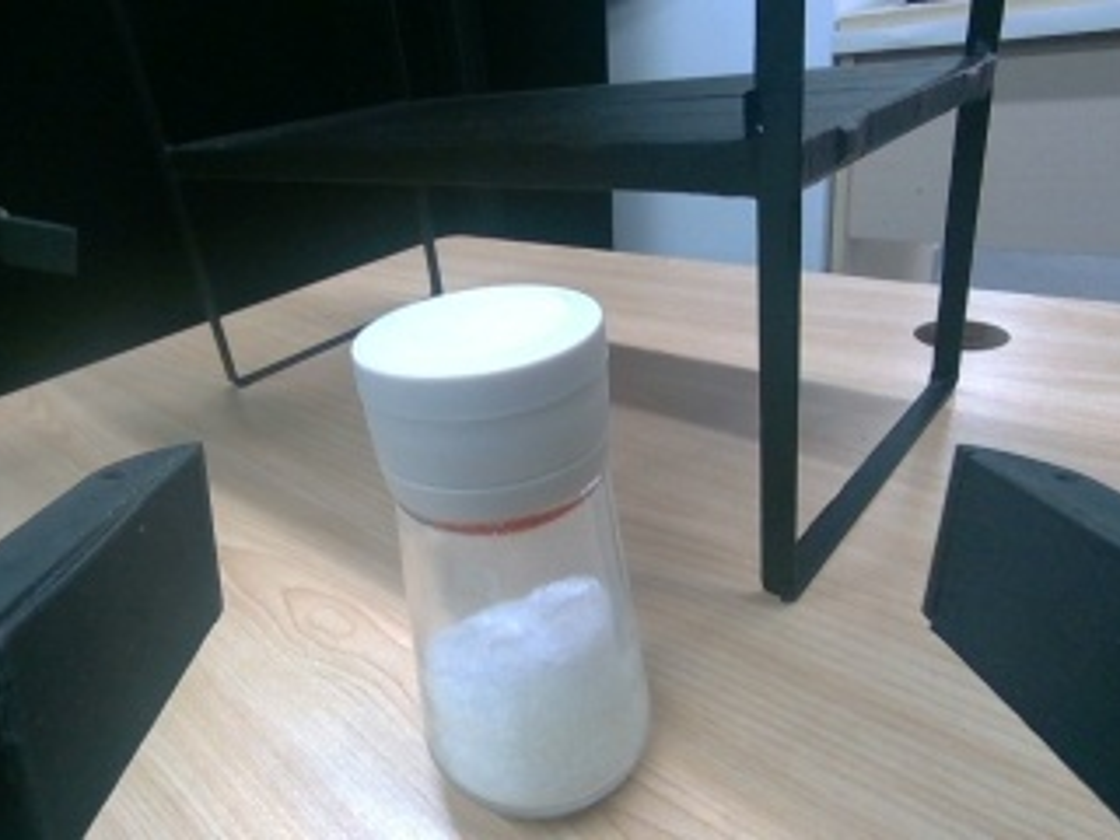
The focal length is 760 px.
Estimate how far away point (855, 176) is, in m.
1.48
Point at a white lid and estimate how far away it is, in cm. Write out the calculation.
Pixel: (488, 414)
Endpoints: (368, 413), (605, 397)
Span in pixels = √((605 − 368)² + (413 − 397)²) = 238 px
Physical span ≈ 4.9 cm
Distance from the camera = focal length × physical span ÷ span in pixels = 760 × 4.9 ÷ 238 = 15.6 cm
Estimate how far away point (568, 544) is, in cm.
17.0
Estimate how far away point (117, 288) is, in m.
1.30
